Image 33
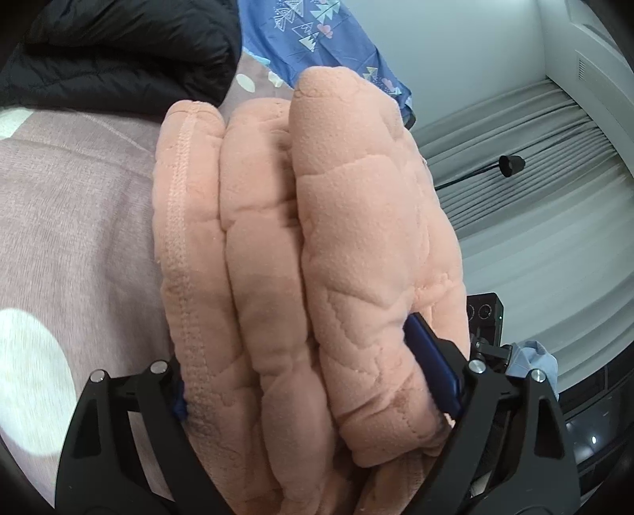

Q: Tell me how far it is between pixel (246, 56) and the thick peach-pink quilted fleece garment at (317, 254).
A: 77.5 centimetres.
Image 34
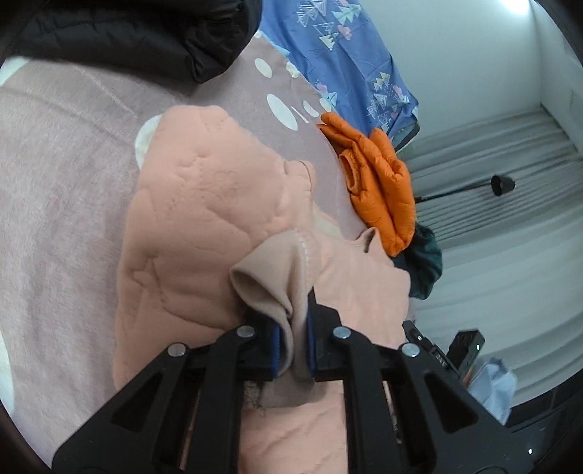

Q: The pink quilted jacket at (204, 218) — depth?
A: 8.5 centimetres.
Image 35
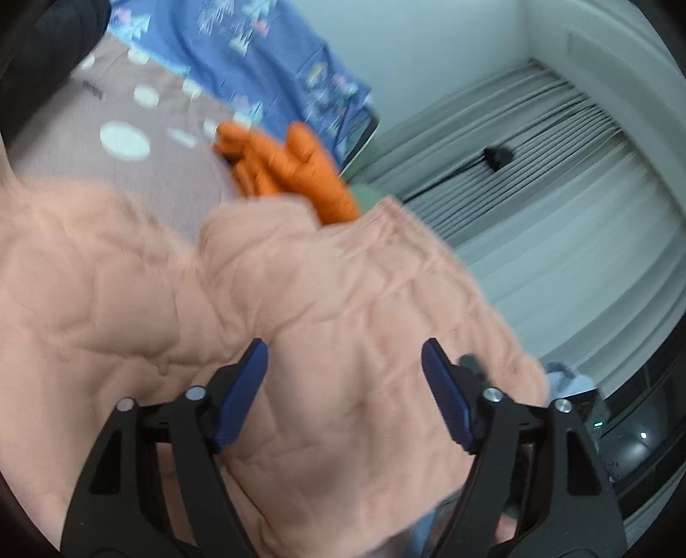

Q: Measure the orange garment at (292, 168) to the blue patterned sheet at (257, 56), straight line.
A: 80.5 centimetres.
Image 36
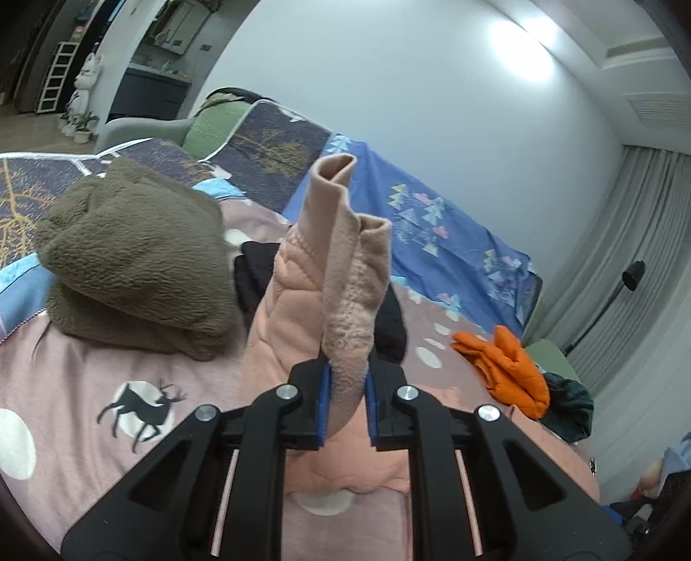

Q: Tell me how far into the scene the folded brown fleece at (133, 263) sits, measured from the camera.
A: 18.3 centimetres.
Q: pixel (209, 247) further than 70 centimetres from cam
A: No.
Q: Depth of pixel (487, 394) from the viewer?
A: 51.4 centimetres.
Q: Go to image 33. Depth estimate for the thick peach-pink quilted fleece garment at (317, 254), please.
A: 6.6 centimetres.
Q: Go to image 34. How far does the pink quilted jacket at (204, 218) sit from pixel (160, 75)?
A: 13.8 centimetres.
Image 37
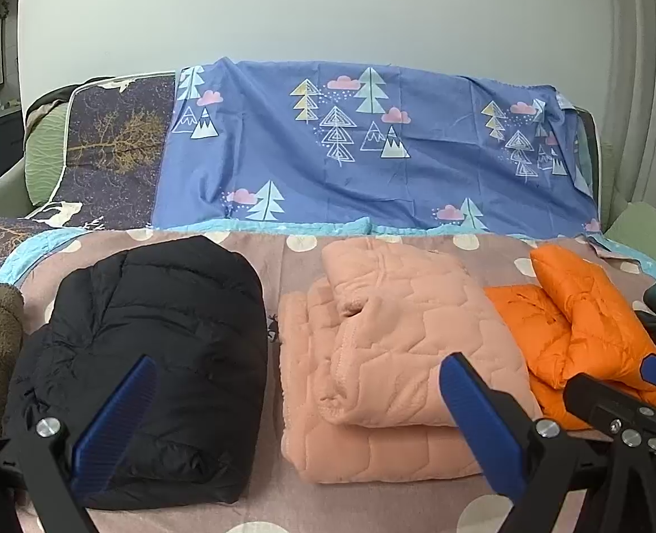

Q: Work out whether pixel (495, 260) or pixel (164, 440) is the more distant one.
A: Pixel (495, 260).
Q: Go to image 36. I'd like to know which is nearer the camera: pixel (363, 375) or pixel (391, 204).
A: Pixel (363, 375).
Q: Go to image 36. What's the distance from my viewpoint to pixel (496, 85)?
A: 108.7 centimetres.
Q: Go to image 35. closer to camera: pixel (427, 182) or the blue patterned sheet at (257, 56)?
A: The blue patterned sheet at (257, 56).
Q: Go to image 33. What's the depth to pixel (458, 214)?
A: 129.3 centimetres.
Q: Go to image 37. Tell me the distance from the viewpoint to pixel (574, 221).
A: 96.0 centimetres.
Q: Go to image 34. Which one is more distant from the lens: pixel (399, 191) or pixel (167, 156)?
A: Pixel (399, 191).
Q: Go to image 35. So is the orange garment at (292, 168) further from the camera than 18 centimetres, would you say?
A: Yes.
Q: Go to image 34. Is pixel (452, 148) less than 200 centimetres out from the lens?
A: Yes.
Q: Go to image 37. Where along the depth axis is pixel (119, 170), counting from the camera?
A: 94.2 centimetres.
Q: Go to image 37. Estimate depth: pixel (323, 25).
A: 93.8 centimetres.
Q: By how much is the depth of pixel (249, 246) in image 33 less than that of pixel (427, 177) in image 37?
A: 90.3 centimetres.
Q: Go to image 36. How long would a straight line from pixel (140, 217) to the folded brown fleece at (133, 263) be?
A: 5.1 centimetres.
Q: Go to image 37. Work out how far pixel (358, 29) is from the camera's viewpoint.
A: 94.3 centimetres.
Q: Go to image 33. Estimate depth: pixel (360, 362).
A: 6.2 centimetres.
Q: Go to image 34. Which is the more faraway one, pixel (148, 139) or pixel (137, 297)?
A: Pixel (148, 139).
